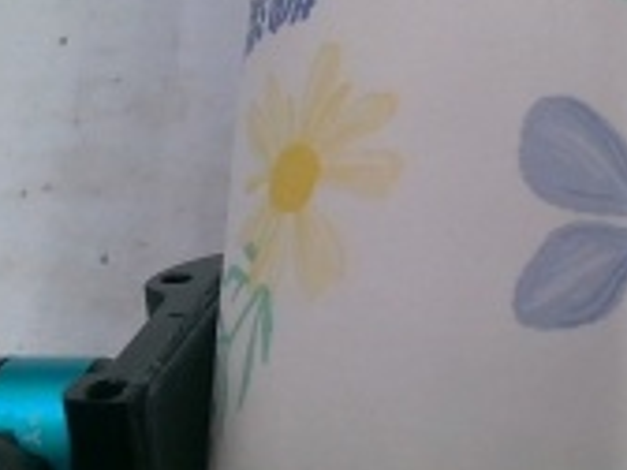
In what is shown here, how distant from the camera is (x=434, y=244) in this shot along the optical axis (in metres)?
0.067

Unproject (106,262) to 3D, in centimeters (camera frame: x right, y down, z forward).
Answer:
(-5.6, 0.8, 23.2)

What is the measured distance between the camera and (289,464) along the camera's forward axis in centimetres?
7.0

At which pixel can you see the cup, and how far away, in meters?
(501,378), 0.064 meters

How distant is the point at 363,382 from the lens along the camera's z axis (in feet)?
0.222

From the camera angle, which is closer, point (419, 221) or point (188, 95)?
point (419, 221)

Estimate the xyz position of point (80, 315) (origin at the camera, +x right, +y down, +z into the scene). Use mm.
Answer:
(-62, 22, 228)

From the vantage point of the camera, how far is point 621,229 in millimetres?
65

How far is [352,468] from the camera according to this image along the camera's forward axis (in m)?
0.066

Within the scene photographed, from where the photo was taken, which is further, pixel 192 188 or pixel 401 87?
pixel 192 188

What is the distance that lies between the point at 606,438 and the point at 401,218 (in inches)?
0.98

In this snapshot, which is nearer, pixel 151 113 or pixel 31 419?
pixel 31 419

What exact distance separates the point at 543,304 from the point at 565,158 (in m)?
0.012

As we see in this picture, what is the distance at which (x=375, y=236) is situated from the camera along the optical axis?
6.9 cm

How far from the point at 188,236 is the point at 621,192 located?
0.177 m

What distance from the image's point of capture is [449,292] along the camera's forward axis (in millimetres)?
66

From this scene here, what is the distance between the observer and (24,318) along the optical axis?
22.9 cm

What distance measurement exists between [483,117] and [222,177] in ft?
0.572
